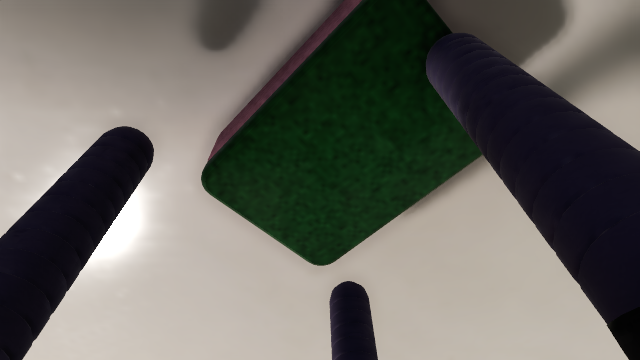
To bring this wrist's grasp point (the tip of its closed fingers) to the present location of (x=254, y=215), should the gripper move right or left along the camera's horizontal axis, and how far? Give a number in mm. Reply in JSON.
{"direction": "left", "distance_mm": 21}

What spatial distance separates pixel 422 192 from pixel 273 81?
0.067 meters

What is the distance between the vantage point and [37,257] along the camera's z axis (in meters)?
0.077

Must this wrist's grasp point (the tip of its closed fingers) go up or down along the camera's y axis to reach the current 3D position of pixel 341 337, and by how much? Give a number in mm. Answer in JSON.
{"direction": "down", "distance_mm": 60}

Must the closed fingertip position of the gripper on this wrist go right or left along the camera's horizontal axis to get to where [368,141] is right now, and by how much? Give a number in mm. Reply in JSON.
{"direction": "right", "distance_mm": 20}

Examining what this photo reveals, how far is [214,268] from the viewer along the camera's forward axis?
0.206 meters

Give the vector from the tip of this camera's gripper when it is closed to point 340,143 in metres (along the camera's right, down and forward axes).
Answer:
(0.011, -0.011, -0.012)

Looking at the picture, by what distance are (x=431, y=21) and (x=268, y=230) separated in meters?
0.091

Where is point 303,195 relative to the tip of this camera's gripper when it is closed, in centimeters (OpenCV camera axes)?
(-0.2, 0.7, 0.0)

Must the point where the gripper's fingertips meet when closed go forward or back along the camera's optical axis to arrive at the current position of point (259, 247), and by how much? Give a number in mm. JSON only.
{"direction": "forward", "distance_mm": 57}

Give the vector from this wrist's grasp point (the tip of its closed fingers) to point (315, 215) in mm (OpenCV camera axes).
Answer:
(2, 15, 5)

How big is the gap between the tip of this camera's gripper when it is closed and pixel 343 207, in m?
0.017

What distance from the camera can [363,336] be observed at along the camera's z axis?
0.144m

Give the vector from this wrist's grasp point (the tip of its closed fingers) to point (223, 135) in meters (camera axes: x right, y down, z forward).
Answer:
(-0.033, -0.016, 0.008)

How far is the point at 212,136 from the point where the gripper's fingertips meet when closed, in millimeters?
50

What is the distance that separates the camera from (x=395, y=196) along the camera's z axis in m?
0.142

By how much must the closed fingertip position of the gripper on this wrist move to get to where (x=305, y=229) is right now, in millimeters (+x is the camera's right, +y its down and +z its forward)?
(-2, 20, 9)

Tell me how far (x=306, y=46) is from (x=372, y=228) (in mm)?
71

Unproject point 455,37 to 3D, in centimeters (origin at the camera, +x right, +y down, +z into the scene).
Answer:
(3.6, -3.8, 10.3)

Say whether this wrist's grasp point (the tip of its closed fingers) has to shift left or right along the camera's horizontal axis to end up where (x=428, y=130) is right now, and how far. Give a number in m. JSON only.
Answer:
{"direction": "right", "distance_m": 0.039}
